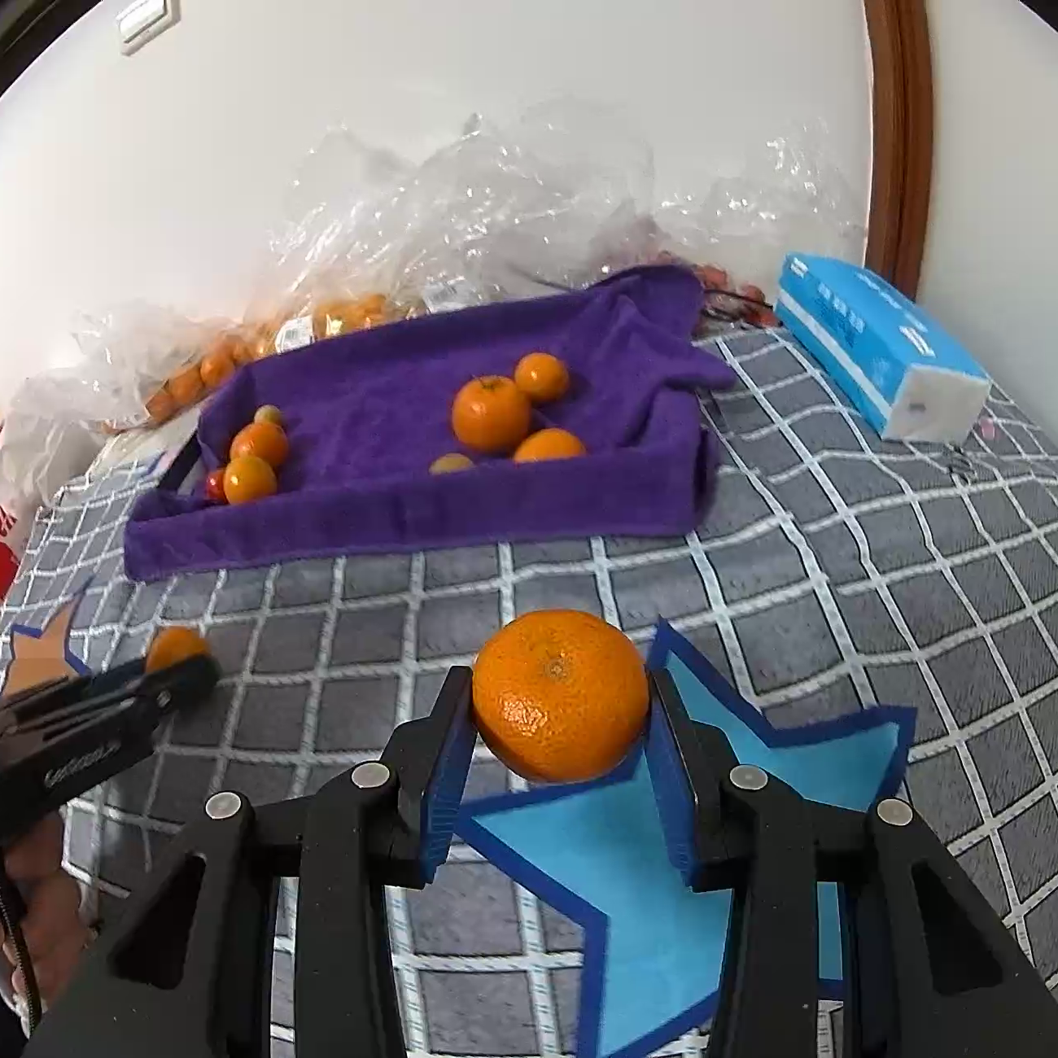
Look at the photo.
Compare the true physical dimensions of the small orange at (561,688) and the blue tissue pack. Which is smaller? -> small orange
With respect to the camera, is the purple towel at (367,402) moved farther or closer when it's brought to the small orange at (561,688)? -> closer
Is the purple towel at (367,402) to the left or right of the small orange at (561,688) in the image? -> left
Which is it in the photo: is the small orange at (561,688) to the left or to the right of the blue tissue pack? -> left
